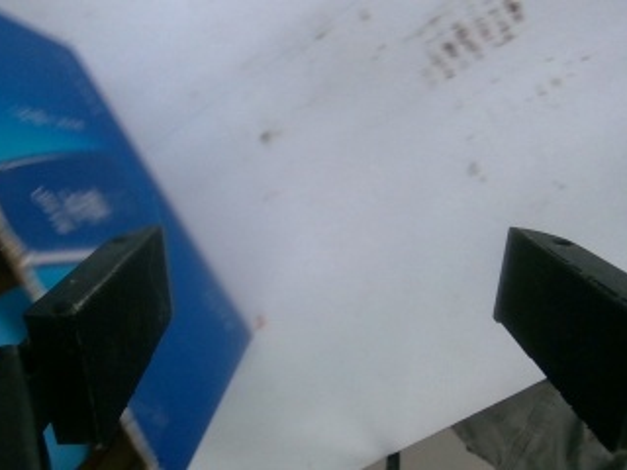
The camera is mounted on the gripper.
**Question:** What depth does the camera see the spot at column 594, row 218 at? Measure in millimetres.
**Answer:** The camera is 295 mm from the spot at column 594, row 218.

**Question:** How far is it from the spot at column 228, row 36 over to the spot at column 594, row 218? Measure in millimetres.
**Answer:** Estimated: 275 mm.

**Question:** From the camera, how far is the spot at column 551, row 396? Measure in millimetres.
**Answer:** The camera is 417 mm from the spot at column 551, row 396.

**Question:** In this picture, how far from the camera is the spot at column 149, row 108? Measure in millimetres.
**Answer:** Approximately 291 mm.

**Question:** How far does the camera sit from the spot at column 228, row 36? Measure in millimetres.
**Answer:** About 282 mm.

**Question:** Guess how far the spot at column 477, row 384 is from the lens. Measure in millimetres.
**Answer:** I'd estimate 315 mm.

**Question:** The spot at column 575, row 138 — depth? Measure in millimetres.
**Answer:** Maybe 287 mm.

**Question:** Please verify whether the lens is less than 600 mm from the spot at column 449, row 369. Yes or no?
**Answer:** Yes

